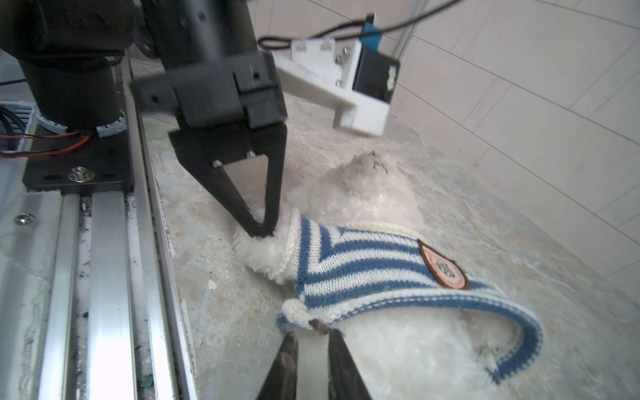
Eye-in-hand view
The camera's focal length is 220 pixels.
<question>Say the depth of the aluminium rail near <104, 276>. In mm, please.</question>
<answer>It's 164mm away.</answer>
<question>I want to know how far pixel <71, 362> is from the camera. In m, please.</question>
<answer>Somewhere near 0.13m.</answer>
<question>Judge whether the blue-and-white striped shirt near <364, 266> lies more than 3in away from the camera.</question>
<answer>Yes</answer>
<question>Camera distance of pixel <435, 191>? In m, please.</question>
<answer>That's 0.45m.</answer>
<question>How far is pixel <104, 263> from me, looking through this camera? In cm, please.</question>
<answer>Looks like 17cm.</answer>
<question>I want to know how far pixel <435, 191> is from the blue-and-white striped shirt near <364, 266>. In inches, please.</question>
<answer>I'd say 15in.</answer>
